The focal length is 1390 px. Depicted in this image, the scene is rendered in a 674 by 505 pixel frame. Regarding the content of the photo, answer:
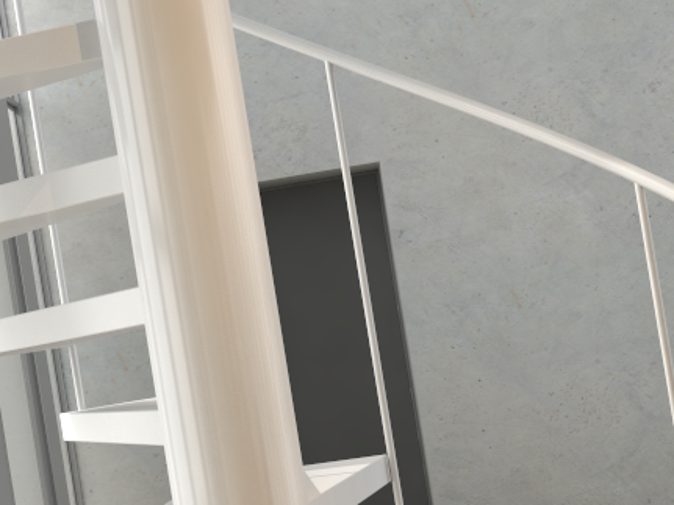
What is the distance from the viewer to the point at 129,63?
200cm

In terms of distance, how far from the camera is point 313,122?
283 inches

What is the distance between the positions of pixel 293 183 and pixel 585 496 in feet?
7.35

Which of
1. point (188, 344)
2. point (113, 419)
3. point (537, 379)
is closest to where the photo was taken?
point (188, 344)

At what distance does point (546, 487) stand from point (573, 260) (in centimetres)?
116

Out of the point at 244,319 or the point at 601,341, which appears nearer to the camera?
the point at 244,319

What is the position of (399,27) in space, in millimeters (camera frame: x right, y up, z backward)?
(315, 1148, -7203)

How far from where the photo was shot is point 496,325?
23.3 ft

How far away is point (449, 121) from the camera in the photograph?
718 cm

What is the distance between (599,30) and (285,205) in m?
1.85

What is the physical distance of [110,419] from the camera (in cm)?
256

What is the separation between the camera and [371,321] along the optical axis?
3003 millimetres

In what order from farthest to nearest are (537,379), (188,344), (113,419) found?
1. (537,379)
2. (113,419)
3. (188,344)

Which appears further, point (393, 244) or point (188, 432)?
point (393, 244)

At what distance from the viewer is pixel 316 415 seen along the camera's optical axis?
7448mm

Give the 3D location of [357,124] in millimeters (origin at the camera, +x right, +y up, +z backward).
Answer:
(101, 655, -7177)

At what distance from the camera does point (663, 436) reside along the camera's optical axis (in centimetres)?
708

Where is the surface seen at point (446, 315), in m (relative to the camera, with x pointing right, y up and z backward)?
(0.56, -0.32, -7.12)

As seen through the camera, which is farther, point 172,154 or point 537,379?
point 537,379

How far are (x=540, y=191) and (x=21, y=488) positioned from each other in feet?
10.0

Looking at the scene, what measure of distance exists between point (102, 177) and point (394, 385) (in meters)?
5.44

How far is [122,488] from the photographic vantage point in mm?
7087

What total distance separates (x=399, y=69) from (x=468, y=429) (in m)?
1.87
